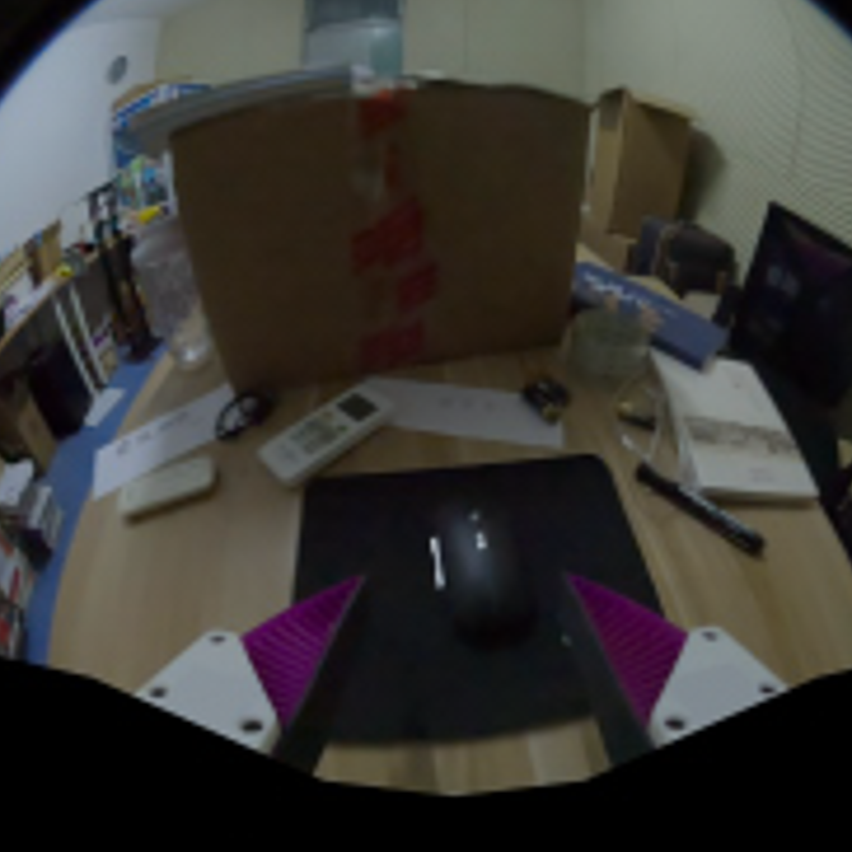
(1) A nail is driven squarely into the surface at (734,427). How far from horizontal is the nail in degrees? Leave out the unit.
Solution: 89
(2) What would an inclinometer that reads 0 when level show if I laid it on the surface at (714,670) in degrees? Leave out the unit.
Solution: 42
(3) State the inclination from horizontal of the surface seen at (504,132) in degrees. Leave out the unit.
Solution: 89
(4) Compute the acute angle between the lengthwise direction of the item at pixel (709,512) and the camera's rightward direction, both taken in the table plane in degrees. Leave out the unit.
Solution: 48
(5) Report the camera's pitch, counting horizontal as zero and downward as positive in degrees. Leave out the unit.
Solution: 42
